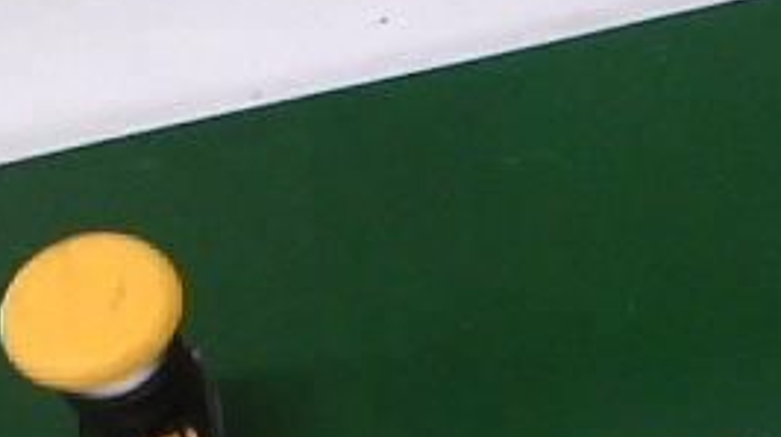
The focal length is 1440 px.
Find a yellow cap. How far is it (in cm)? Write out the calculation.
Pixel: (95, 306)
Endpoints: (1, 340), (179, 281)
Size in the image = sqrt((179 - 1)**2 + (340 - 281)**2) = 188 px
True size ~ 3.8 cm
Depth = focal length * true size / size in the image = 1440 * 3.8 / 188 = 29.1 cm
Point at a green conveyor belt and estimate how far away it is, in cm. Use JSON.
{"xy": [732, 230], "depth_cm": 39.1}
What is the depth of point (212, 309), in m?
0.387
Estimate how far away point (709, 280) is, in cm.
38.3
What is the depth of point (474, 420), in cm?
36.5
